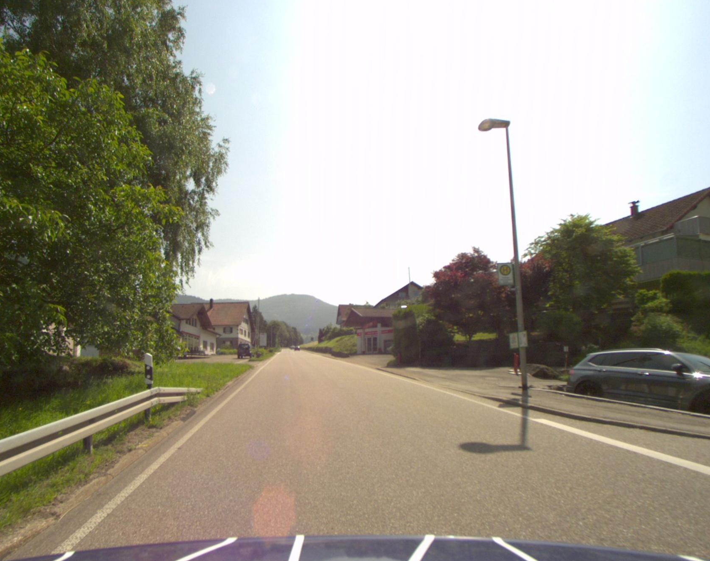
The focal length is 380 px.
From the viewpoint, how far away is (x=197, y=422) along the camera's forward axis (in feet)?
23.9

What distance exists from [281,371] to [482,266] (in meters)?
15.1

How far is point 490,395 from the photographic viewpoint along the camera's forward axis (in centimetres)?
1101

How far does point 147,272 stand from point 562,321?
2189cm

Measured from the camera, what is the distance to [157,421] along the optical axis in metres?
6.55

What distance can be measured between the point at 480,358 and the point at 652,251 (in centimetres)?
1615

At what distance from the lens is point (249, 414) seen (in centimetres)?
819

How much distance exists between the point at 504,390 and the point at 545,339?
44.5 ft

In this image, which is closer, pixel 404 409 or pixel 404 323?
pixel 404 409

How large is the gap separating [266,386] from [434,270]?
16255mm

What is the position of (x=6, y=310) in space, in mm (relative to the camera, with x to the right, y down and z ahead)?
(-5686, 426, 5509)

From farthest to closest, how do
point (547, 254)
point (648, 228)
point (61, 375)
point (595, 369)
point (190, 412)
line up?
point (648, 228) > point (547, 254) > point (61, 375) > point (595, 369) > point (190, 412)

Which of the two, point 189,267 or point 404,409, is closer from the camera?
point 404,409

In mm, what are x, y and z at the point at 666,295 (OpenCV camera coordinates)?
(18635, 1205, 26569)

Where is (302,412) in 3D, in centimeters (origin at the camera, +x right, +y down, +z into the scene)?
(-124, 305, 853)

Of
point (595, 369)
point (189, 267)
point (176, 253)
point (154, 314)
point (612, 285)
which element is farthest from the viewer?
point (612, 285)

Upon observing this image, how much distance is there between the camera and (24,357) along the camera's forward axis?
6181 mm

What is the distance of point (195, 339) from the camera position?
52.0 m

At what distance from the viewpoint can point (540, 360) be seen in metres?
22.3

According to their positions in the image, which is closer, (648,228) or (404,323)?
(404,323)

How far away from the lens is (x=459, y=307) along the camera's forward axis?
86.9ft

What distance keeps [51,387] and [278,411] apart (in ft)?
28.6

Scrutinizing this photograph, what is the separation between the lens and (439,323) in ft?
89.4
